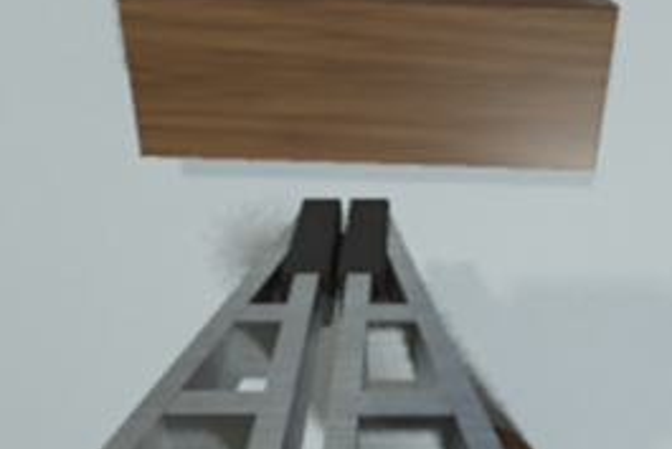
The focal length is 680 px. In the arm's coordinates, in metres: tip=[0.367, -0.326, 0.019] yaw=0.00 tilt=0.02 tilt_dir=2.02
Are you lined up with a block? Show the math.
Block: at (368, 72)
Where the gripper would land: (372, 76)
Gap right in the image ≈ -0.001 m
Gap up in the image ≈ 0.002 m
Image right, in the arm's axes = (cos(yaw), sin(yaw)) = (cos(0.00), sin(0.00)) = (1.000, 0.000)
Image up, in the arm's axes = (-sin(yaw), cos(yaw)) = (0.000, 1.000)
Move = gap right × image right + gap up × image up = -0.001 × (1.000, 0.000) + 0.002 × (0.000, 1.000) = (-0.001, 0.002) m
Goal = tip + move = (0.367, -0.326) + (-0.001, 0.002) = (0.366, -0.324) m
Distance to move = √((-0.001)² + 0.002²) = 0.002 m
Lined up (within 0.02 m)? 0.002 < 0.02, so yes
